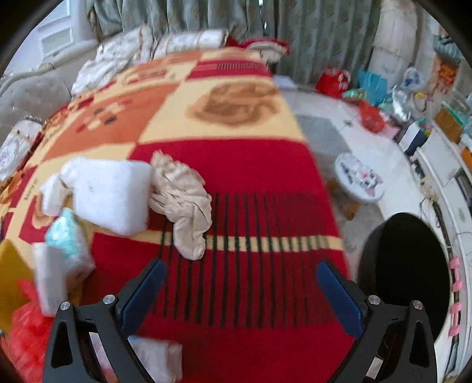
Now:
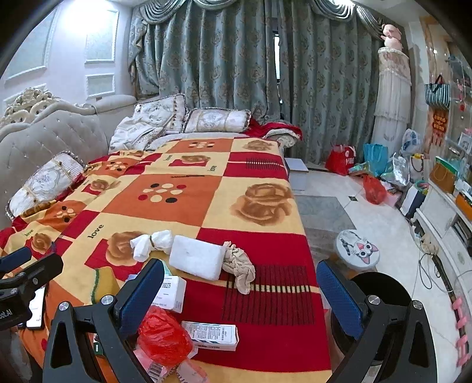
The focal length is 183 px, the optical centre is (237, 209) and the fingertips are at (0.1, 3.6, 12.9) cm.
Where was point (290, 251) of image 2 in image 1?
[284, 167]
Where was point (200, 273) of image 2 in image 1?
[107, 222]
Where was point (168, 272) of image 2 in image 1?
[70, 228]
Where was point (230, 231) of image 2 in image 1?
[179, 142]
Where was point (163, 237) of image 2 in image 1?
[73, 170]
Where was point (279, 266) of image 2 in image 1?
[265, 196]
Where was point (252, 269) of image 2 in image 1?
[202, 206]
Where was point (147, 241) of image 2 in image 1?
[55, 181]
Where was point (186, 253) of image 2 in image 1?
[89, 188]
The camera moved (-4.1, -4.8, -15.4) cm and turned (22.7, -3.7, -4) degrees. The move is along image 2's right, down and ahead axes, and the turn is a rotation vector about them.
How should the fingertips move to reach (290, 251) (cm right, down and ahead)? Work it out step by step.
In image 1: (284, 167)
Lens distortion: small
With the camera's turn undone = (284, 167) rotated by (-22.7, 3.7, 4) degrees = (297, 244)
Shift in x = 297 - 290 = 7 px, too small to triangulate
Estimated depth: about 33.9 cm
Right of the camera: about 10.4 cm
Down from the camera: about 8.1 cm
Offset = (right, down, depth) - fingertips = (10.4, 8.1, 33.9) - (0.1, 3.6, 12.9) = (10.3, 4.5, 21.0) cm
Is that point where the fingertips would close? no
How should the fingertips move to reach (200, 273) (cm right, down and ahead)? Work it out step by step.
In image 1: (107, 222)
Lens distortion: too large to triangulate
Estimated depth: about 26.8 cm
Right of the camera: about -5.8 cm
Down from the camera: about 9.9 cm
Offset = (right, down, depth) - fingertips = (-5.8, 9.9, 26.8) - (0.1, 3.6, 12.9) = (-5.9, 6.3, 13.9) cm
Is that point where the fingertips would close? no
